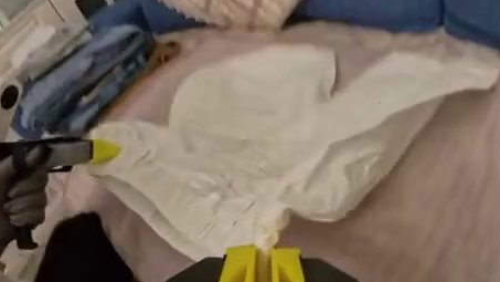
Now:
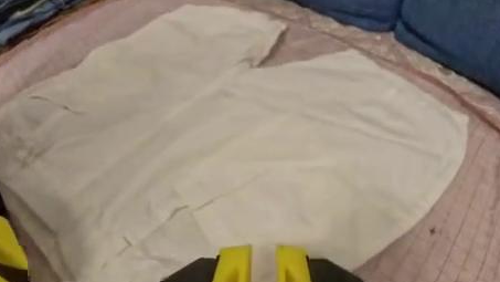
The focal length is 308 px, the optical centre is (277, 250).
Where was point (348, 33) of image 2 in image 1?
[403, 43]
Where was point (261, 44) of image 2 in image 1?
[327, 75]
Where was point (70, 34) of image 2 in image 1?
[144, 108]
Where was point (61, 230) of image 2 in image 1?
out of view
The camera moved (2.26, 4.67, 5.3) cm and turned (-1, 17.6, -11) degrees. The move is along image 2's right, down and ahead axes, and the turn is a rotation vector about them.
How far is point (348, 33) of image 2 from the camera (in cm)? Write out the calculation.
Match in image 1: (403, 43)
Lens distortion: too large to triangulate
Estimated depth ≈ 53.5 cm
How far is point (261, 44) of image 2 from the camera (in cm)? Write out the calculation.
Match in image 1: (327, 75)
Lens distortion: too large to triangulate
Estimated depth ≈ 47.0 cm
